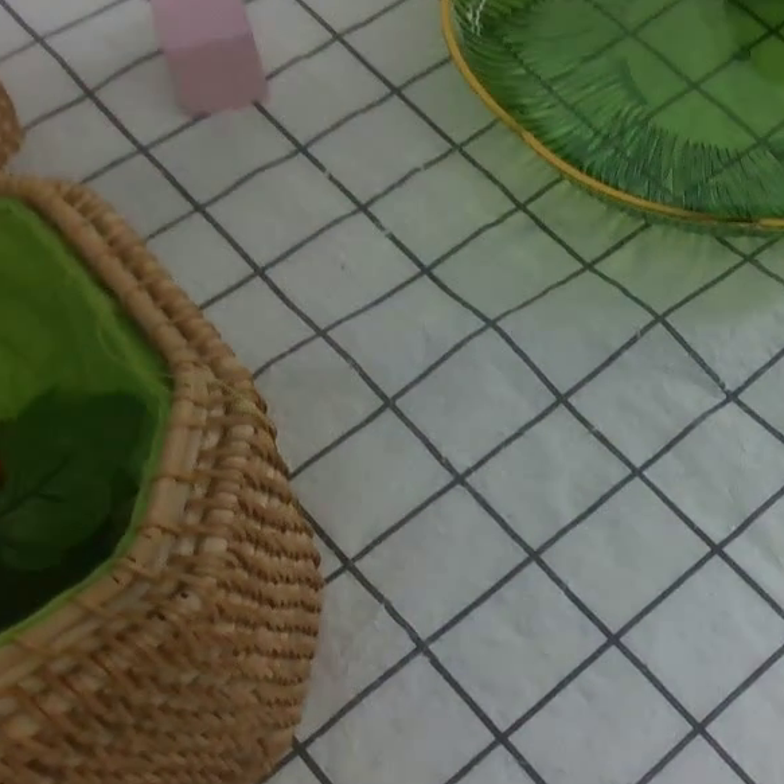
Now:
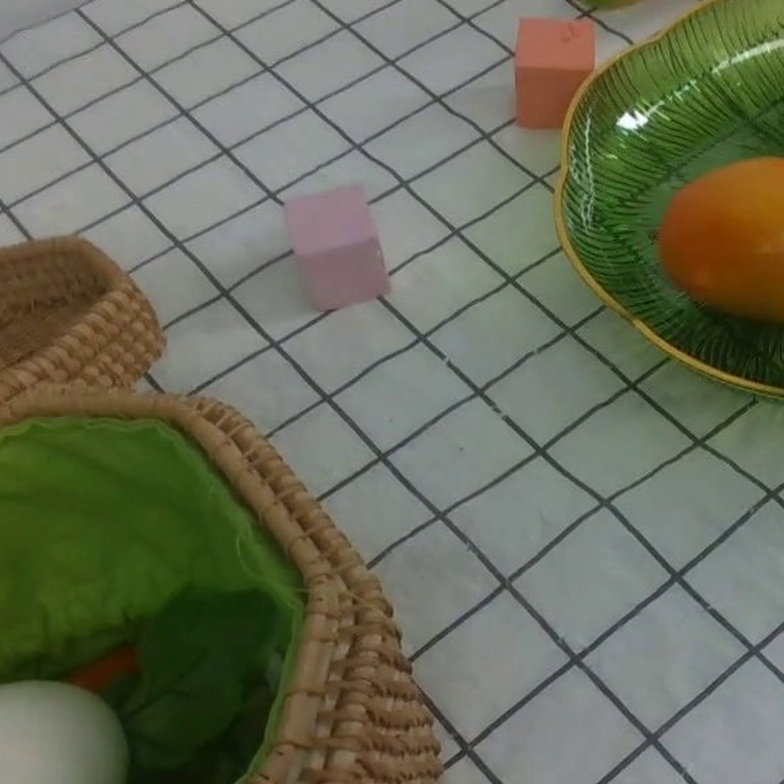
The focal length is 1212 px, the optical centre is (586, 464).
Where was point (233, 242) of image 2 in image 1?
[98, 40]
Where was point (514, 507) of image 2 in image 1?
[398, 326]
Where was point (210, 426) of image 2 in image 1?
[67, 208]
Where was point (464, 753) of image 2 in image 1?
[346, 569]
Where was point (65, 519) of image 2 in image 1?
out of view
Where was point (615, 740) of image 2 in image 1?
[497, 556]
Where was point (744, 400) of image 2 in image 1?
[635, 223]
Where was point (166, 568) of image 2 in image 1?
[27, 368]
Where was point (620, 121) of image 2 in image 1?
out of view
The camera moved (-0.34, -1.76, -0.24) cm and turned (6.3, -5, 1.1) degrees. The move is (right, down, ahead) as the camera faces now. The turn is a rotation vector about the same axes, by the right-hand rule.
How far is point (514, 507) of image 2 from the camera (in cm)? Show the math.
In image 1: (398, 326)
Lens distortion: small
With the camera's turn undone = (398, 326) rotated by (-6.3, 5, -1.1) degrees = (505, 463)
Shift in y = 463 - 507 = -44 px
Pixels from centre = 463 - 464 = -1 px
Depth = (focal length * move down - pixels from centre * move ahead) / shift = (1212 * (-1.76) - (-1) * (-0.24)) / (-44) = (-2133.12 - 0.24) / (-44) = -2133.36 / (-44) = 48.5 cm
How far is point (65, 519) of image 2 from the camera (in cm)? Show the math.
In image 1: out of view, so can't triangulate
Depth by eye: about 36.6 cm
